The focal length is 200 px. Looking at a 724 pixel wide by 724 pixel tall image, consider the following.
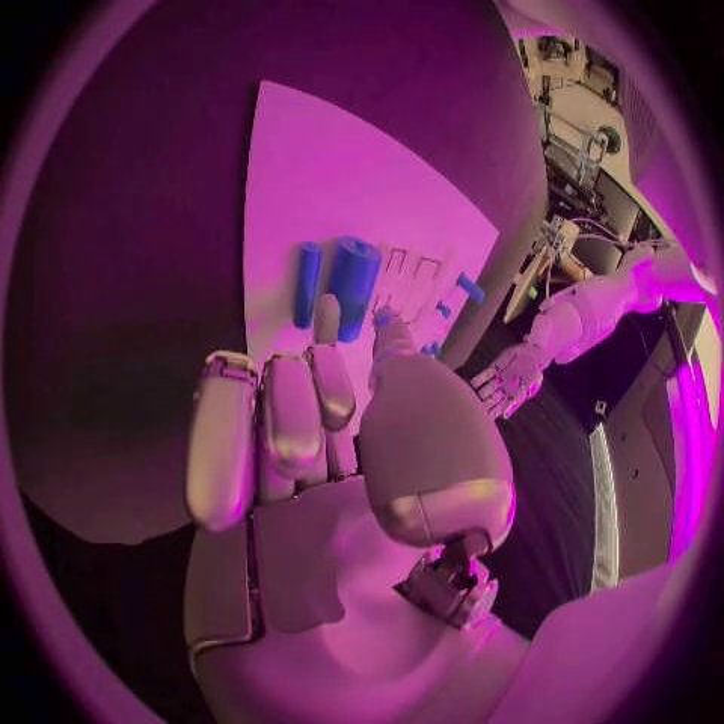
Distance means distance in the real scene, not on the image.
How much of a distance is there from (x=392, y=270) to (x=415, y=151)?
8.6 centimetres

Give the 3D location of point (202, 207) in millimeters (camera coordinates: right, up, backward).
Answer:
(-81, 64, -76)

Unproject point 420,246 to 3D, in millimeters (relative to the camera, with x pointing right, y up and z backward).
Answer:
(65, 95, -194)

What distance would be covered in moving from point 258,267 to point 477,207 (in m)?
0.27

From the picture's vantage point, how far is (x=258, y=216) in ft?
0.32

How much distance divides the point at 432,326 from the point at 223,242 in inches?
11.68

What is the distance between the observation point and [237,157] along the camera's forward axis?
73 mm

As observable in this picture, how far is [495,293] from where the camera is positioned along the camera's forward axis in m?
0.49

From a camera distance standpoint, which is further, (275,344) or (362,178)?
(275,344)

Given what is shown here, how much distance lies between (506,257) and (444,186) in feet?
1.17

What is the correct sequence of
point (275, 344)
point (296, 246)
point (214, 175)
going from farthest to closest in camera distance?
point (275, 344) → point (296, 246) → point (214, 175)

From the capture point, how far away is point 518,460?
99.0 cm

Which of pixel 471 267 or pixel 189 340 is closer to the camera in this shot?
pixel 189 340

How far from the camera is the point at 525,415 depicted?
1261 mm

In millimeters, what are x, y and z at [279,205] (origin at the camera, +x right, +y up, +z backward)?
(-46, 73, -101)

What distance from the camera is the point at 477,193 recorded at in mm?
197

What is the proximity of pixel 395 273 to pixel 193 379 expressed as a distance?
187 mm

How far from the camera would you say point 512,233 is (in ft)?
1.09

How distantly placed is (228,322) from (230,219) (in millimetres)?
57

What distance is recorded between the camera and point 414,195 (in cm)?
15.1

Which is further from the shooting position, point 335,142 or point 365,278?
point 365,278

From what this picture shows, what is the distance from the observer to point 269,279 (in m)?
0.12

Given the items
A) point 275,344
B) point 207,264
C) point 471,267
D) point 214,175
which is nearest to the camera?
point 214,175
